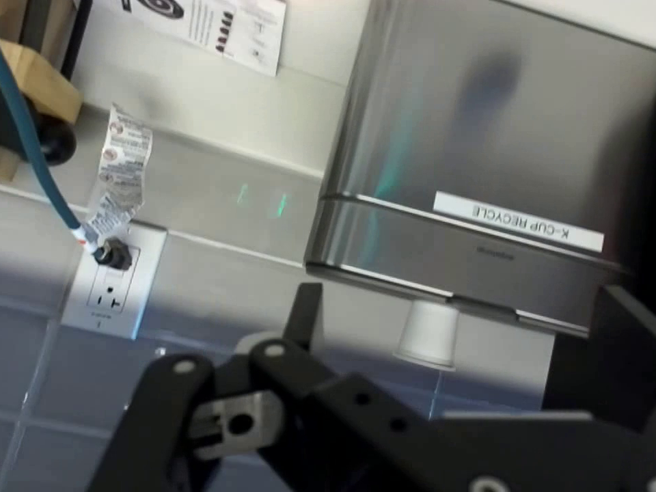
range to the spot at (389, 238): 32.1 centimeters
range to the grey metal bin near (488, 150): 33.2 centimeters
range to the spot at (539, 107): 33.8 centimeters
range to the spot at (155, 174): 52.9 centimeters
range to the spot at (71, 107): 47.2 centimeters
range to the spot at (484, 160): 33.0 centimeters
